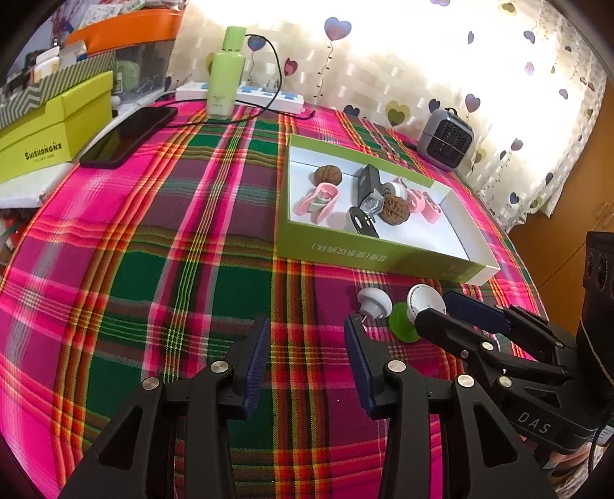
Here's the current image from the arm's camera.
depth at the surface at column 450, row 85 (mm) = 429
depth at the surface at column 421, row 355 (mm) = 153
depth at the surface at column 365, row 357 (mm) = 83
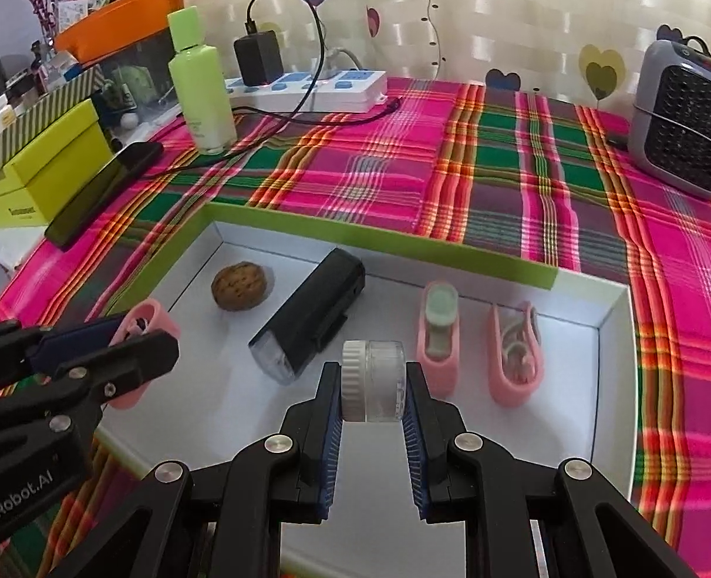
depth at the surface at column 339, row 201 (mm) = 248
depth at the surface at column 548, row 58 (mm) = 340
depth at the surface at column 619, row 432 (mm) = 104
